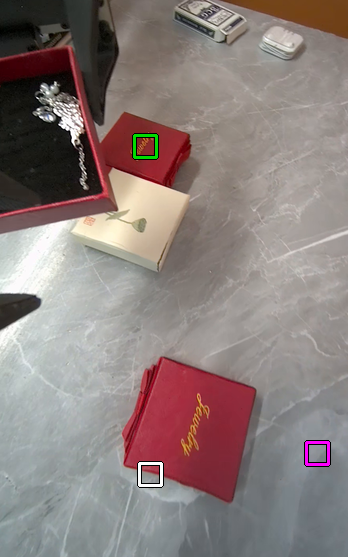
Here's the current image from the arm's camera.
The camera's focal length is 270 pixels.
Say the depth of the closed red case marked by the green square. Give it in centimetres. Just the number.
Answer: 30.0
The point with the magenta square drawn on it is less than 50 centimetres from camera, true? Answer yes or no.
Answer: Yes.
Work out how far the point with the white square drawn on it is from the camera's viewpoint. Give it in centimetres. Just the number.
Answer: 24.7
